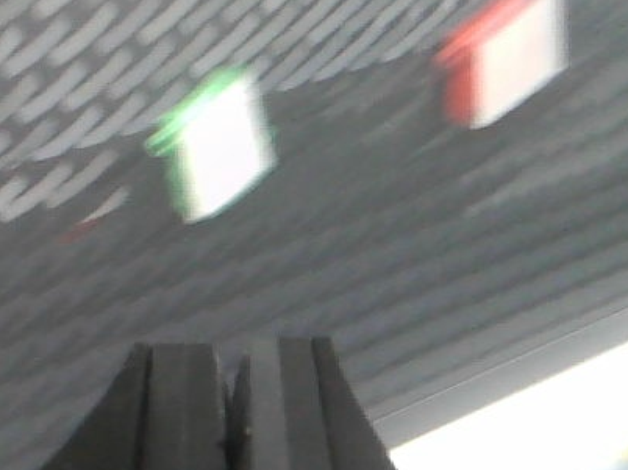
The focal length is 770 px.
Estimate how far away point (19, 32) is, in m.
0.246
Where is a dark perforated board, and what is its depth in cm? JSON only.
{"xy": [27, 46], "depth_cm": 24.8}
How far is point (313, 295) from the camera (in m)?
0.321
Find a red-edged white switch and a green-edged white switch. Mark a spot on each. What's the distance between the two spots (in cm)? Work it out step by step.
Red-edged white switch: pixel (506, 52), depth ≈ 31.8 cm
Green-edged white switch: pixel (214, 147), depth ≈ 28.3 cm
Offset in the image plane ≈ 12.6 cm
Depth offset = 31.8 − 28.3 = 3.5 cm
Total distance = √(offset in the image plane² + depth offset²) = √(12.6² + 3.5²) = 13.1 cm
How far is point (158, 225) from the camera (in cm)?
28.8
